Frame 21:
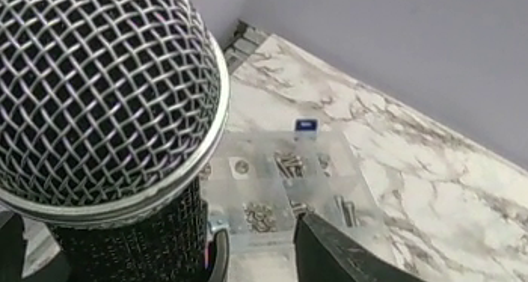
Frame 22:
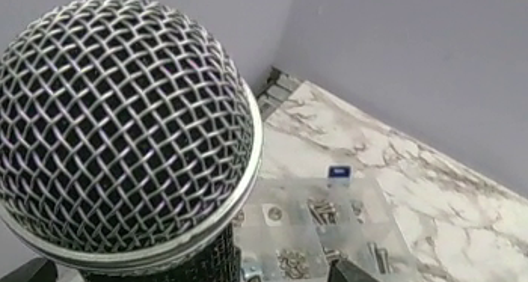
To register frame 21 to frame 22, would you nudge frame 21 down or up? down
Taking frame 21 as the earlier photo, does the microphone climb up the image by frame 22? no
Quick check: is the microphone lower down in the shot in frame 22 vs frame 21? yes
